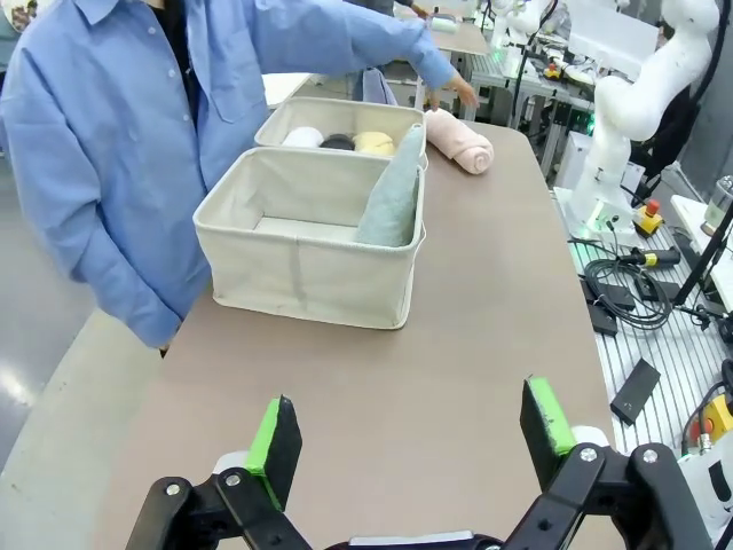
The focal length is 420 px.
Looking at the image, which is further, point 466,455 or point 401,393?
point 401,393

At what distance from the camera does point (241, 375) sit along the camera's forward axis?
49.0 centimetres

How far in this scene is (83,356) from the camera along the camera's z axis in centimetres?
146.8

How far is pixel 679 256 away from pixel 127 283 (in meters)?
1.28

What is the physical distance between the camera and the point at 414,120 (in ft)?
2.55

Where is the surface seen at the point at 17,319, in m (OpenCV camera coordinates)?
(-1.765, 0.204, 1.581)

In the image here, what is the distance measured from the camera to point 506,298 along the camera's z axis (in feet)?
1.99

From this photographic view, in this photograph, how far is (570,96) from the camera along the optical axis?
2.07m

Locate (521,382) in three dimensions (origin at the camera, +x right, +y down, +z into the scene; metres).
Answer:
(0.205, 0.134, 0.501)

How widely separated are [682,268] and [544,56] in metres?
2.43

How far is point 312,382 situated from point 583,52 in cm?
267.2

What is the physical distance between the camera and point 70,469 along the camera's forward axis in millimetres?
1108

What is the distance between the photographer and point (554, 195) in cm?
109.7

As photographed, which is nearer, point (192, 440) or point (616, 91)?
point (192, 440)

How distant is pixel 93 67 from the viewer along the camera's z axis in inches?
17.06

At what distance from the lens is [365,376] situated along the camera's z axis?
0.50 metres

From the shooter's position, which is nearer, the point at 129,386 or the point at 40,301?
the point at 129,386

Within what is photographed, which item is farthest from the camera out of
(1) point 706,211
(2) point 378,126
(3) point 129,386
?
(3) point 129,386

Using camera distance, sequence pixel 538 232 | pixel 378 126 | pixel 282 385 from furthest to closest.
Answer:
pixel 378 126 > pixel 538 232 > pixel 282 385

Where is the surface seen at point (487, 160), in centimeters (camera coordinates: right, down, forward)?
(27.0, -25.8, 85.6)

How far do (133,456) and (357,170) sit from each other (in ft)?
1.67

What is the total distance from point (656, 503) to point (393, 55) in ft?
2.65

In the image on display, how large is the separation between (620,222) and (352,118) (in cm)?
74.4
